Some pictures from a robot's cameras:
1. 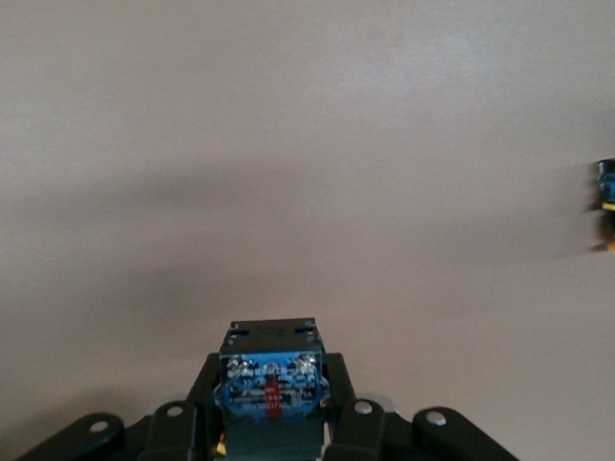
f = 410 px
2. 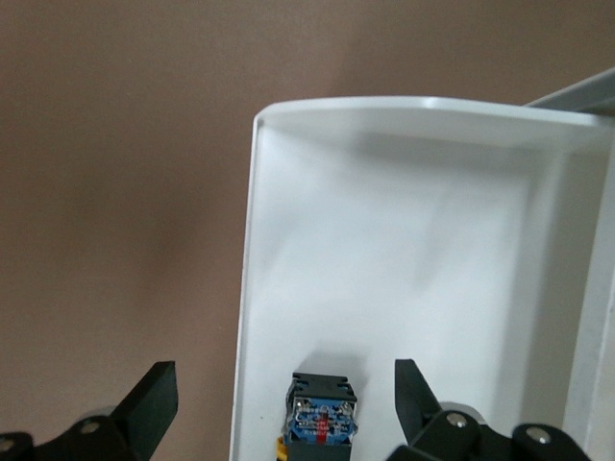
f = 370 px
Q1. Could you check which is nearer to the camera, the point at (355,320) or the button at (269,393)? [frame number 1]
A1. The button at (269,393).

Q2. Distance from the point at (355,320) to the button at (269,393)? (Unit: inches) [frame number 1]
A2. 9.2 inches.

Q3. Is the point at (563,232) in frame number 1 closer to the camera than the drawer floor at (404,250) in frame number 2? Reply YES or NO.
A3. NO.

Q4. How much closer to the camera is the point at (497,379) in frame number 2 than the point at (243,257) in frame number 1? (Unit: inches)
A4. 4.5 inches.

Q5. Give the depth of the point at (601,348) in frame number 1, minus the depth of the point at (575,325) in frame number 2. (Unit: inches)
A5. 6.7 inches.

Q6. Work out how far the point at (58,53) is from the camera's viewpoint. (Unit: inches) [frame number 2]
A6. 12.6 inches.

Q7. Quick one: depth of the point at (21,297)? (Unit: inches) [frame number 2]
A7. 13.4 inches.

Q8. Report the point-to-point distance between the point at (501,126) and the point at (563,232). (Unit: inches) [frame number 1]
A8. 4.2 inches.

